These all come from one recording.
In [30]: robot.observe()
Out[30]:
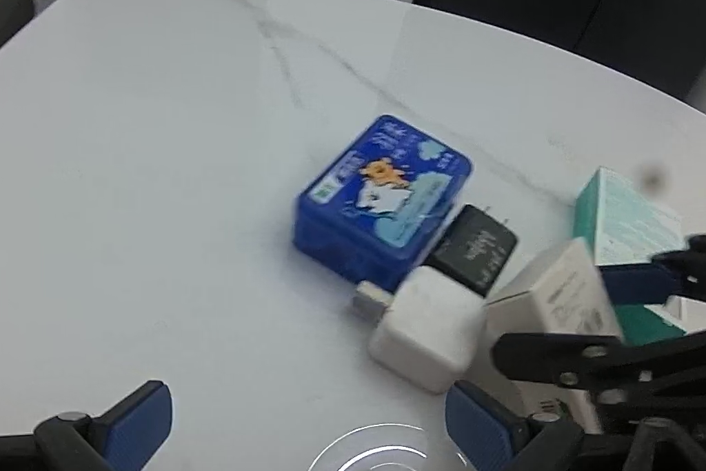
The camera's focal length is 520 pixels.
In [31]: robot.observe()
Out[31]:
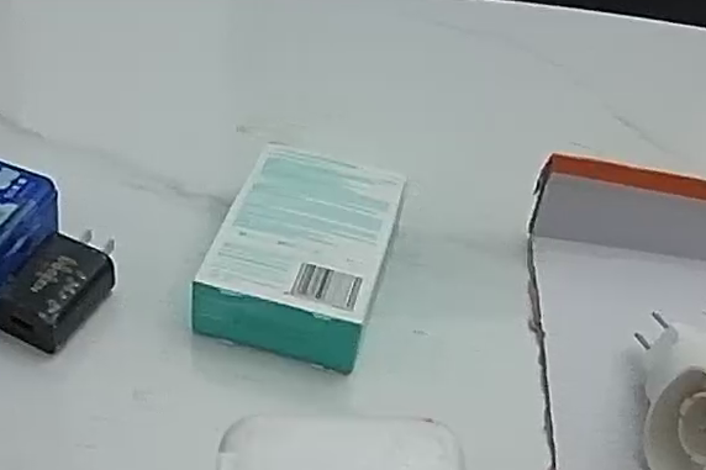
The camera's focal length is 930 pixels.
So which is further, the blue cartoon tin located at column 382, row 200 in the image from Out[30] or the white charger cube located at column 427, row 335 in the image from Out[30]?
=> The blue cartoon tin.
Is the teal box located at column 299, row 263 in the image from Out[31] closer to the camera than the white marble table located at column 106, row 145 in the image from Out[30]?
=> Nope.
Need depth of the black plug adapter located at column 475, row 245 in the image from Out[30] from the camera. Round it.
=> Roughly 24 cm.
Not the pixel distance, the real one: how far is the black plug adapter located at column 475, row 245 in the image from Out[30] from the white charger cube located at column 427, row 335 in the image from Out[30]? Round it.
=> Roughly 7 cm.
